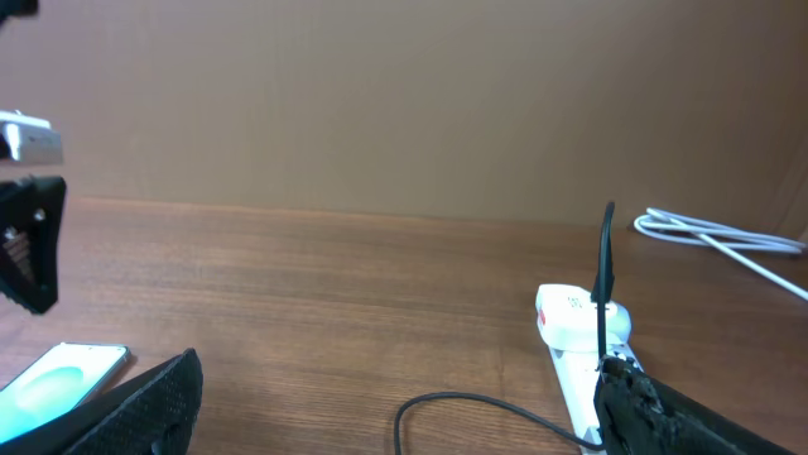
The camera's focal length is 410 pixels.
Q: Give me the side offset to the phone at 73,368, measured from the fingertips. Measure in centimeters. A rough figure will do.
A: 26 left
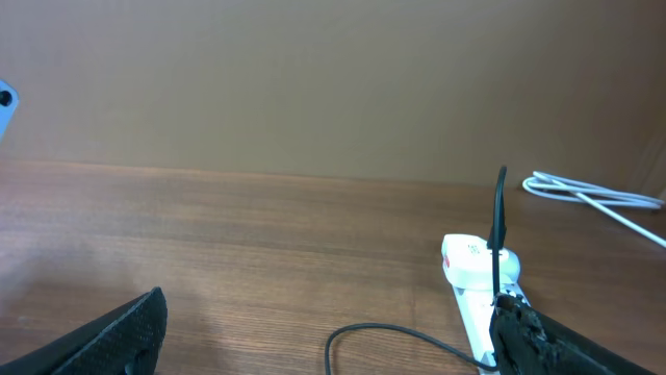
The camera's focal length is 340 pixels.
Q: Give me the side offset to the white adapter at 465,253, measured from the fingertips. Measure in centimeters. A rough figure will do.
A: 14 right
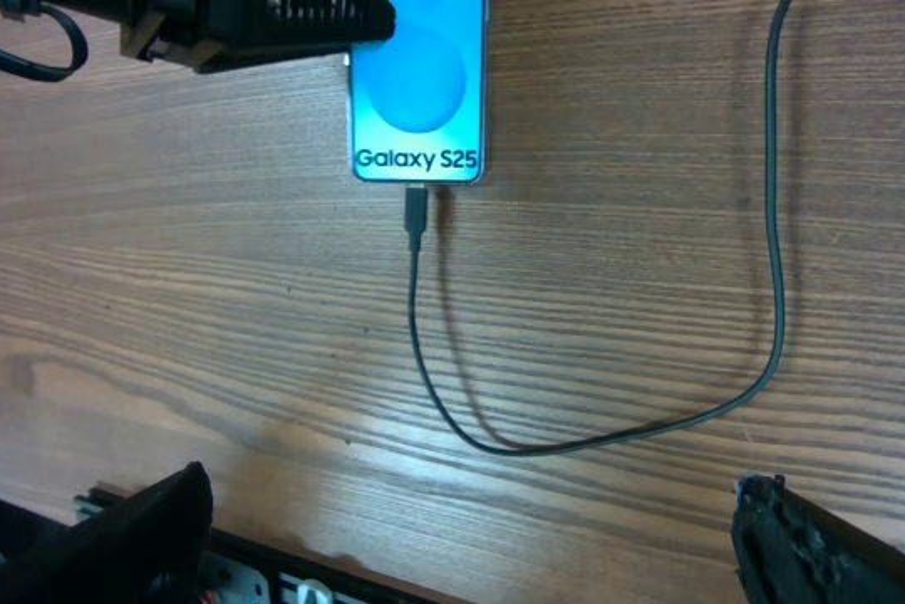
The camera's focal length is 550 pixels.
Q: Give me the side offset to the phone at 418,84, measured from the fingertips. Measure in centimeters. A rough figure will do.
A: 3 left
